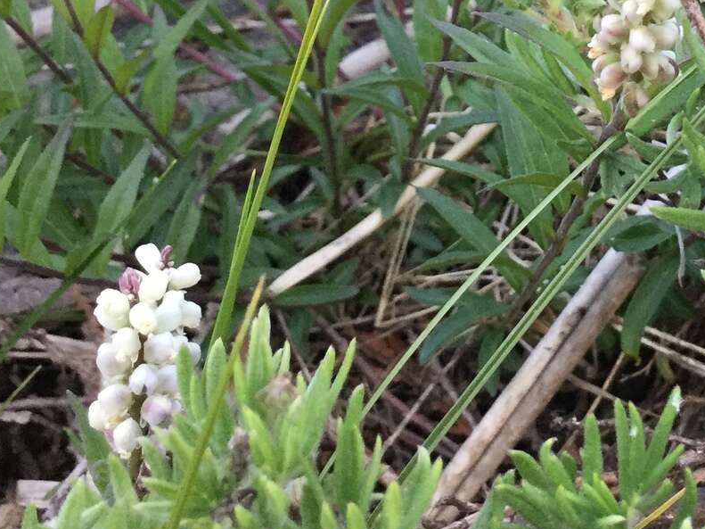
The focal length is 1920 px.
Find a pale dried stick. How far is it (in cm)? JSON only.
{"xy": [540, 375], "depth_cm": 28.5}
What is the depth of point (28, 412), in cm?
32.6
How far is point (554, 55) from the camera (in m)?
0.275
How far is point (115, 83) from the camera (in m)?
0.320
